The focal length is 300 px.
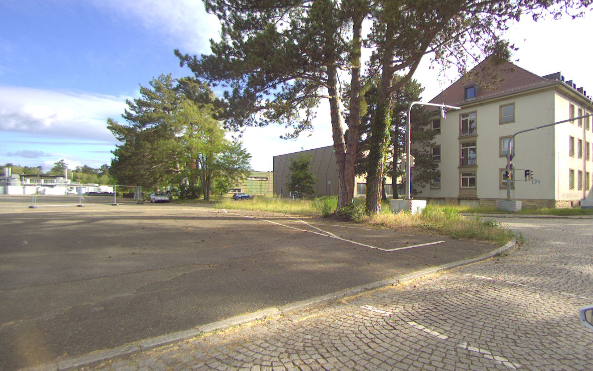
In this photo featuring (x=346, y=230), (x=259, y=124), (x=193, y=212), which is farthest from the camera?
(x=259, y=124)

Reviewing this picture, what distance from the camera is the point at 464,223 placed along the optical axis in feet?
33.6

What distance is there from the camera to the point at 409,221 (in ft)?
39.4

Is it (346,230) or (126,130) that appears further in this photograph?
(126,130)

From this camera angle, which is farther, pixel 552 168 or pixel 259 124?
pixel 552 168

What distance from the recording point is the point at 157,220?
36.5 feet

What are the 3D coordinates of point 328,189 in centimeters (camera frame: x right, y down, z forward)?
(465, 17, 4776)

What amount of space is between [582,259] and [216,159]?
3712 cm

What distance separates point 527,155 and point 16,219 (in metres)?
40.4

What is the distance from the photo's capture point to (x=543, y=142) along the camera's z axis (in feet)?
101

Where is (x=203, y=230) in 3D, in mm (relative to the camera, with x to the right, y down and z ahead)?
(-2971, 1283, 9535)

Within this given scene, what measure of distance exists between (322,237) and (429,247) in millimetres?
2897

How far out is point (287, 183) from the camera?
45.2 meters

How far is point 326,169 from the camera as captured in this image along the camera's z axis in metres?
58.8

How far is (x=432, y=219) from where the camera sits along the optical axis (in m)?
13.2

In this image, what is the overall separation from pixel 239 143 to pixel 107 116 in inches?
703

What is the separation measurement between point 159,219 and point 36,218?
4.44 metres

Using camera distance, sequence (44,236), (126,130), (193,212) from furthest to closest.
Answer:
(126,130) > (193,212) > (44,236)

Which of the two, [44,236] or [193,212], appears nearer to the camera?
[44,236]

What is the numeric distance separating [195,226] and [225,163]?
30.8 metres

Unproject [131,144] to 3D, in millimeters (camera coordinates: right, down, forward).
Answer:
(-21777, -5365, 39572)

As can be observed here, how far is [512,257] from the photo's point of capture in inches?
280

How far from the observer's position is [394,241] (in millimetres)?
8586
